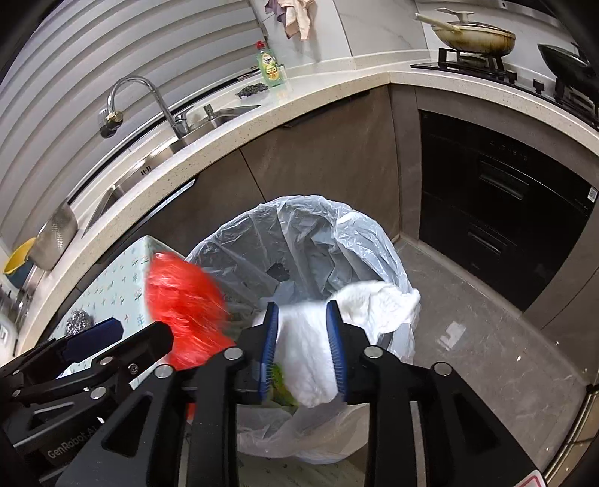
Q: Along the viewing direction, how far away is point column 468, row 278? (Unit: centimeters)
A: Approximately 79.9 cm.
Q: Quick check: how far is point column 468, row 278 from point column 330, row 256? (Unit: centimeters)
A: Approximately 84.8 cm.
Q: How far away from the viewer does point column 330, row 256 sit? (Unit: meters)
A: Approximately 0.302 m.
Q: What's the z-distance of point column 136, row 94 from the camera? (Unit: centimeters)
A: Approximately 60.0 cm.
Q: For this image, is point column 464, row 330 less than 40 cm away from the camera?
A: No.
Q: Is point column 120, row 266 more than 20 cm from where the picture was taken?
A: Yes.
